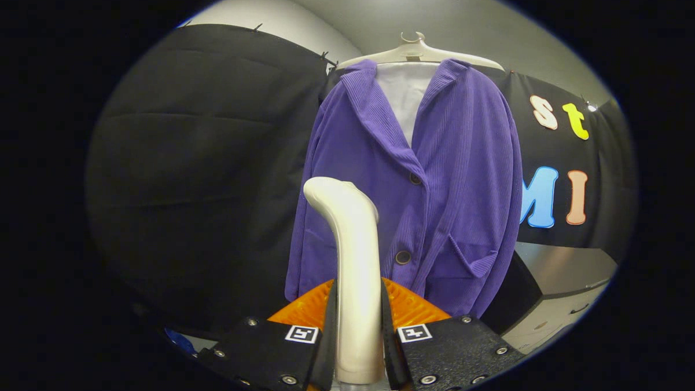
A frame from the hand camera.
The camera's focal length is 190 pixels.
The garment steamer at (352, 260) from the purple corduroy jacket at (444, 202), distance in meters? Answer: About 0.157 m.
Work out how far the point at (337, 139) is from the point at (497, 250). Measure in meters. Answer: About 0.311 m.
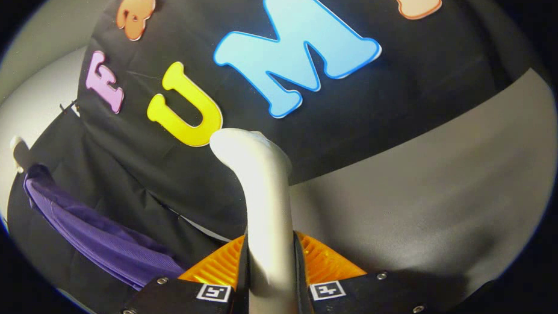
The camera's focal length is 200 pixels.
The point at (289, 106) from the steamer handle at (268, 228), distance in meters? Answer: About 0.437 m.
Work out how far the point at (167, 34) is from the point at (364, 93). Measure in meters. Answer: About 0.596 m.
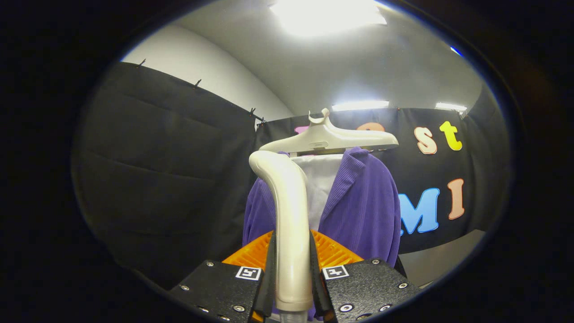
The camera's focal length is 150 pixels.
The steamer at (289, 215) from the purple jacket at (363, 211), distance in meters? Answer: About 0.177 m.
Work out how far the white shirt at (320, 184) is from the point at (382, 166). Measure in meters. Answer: About 0.138 m.
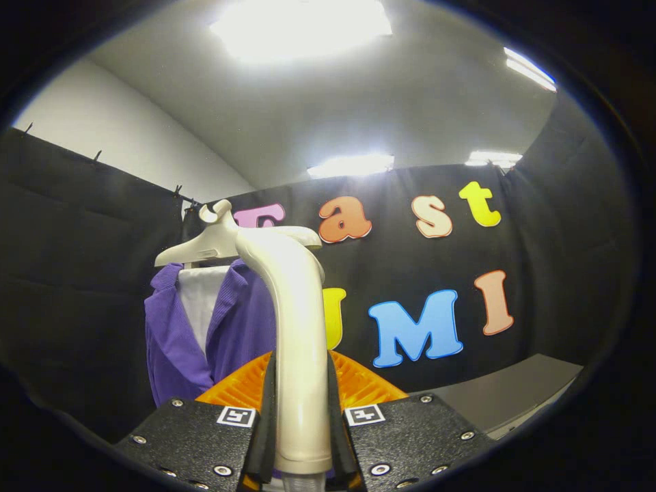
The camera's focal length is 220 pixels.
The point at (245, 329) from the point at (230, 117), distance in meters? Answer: About 2.477 m.
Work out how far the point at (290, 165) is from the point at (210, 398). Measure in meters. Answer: About 3.242 m.
